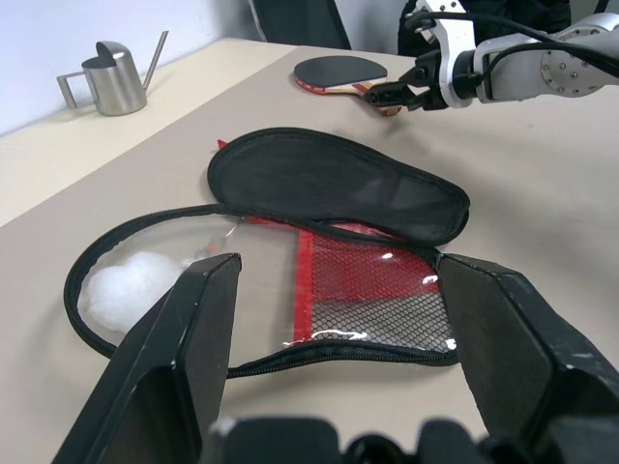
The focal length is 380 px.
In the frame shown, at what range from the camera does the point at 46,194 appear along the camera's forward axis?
15.75 inches

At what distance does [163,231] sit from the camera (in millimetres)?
335

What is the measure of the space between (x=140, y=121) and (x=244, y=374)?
0.440m

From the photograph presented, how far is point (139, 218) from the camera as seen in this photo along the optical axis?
1.106 feet

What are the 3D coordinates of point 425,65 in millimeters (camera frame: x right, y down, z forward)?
(120, -178, 397)

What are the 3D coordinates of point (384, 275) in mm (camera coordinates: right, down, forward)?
(56, 31, 288)

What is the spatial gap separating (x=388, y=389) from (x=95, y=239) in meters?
0.272

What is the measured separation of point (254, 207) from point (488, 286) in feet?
0.937

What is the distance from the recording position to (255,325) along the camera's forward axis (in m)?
0.260

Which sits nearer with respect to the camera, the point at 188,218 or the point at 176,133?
the point at 188,218

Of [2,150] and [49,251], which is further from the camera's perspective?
[2,150]

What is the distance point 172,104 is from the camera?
1.859 ft

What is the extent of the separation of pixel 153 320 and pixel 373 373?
0.617 feet

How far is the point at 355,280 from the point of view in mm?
282

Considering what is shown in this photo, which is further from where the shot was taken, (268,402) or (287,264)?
(287,264)

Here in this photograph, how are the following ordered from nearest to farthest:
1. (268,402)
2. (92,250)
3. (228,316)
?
(228,316) < (268,402) < (92,250)

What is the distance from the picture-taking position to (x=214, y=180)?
0.386m

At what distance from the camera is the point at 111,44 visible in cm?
52.4

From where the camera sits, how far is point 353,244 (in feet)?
1.013

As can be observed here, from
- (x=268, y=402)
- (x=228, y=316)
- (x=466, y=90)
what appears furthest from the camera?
(x=466, y=90)

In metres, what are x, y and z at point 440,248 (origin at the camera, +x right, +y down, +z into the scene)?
(0.106, 0.012, 0.310)

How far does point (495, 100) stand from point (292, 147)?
8.41 inches

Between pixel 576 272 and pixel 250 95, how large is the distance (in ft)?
1.562
